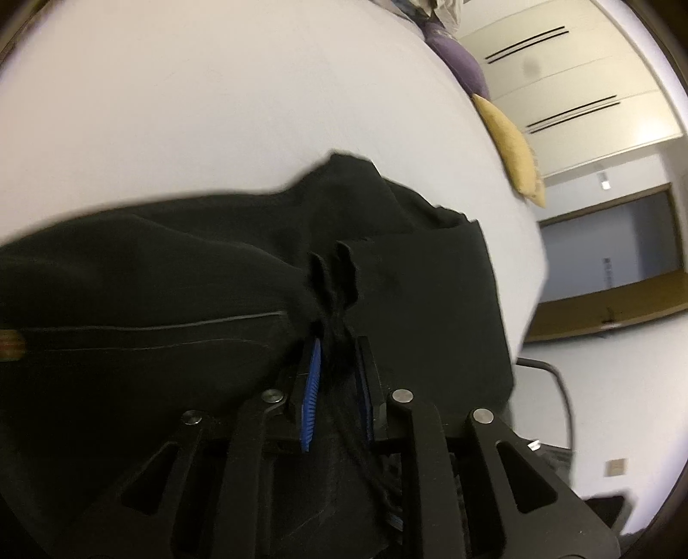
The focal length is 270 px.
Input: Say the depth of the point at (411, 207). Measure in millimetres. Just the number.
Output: 230
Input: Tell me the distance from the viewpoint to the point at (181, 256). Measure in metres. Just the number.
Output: 0.105
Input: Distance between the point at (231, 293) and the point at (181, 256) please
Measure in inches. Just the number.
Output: 1.2
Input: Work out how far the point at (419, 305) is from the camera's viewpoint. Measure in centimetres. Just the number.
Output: 18.4
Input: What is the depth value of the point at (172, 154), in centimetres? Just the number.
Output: 12.3
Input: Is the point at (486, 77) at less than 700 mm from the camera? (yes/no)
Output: No.
